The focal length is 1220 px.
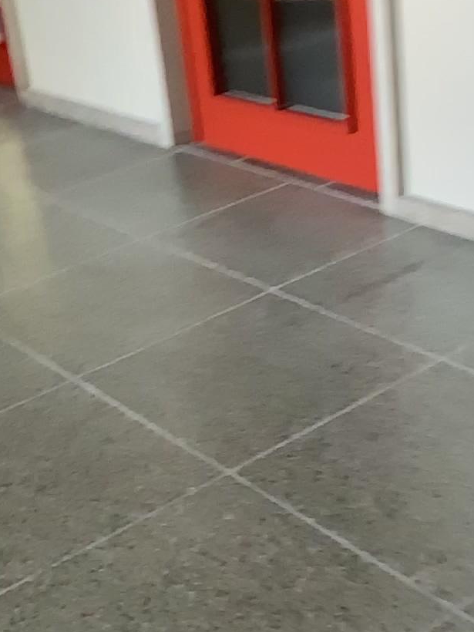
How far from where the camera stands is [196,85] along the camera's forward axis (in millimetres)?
4738

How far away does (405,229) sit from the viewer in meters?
3.83

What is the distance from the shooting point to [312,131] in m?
4.27

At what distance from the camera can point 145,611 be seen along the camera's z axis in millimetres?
2310

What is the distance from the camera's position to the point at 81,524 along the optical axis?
8.49 feet

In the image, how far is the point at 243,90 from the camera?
455 cm

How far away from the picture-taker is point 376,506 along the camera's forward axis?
252 centimetres

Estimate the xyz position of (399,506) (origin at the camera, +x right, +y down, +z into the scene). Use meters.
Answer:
(0.33, 0.39, 2.51)

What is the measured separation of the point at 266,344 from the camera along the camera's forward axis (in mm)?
3224

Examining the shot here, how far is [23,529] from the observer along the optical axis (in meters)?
2.59

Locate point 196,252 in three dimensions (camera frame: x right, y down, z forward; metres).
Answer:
(-0.13, -0.20, 3.87)
